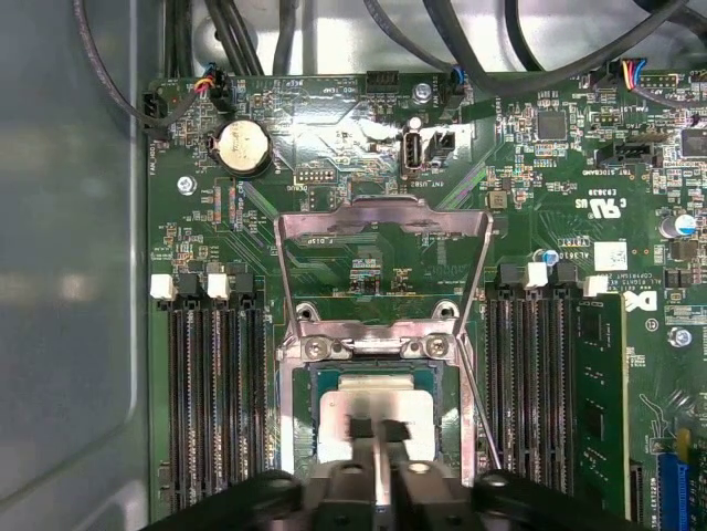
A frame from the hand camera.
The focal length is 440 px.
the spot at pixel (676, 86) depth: 0.177 m.
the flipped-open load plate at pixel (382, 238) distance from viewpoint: 0.176 m.
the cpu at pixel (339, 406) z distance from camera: 0.167 m.
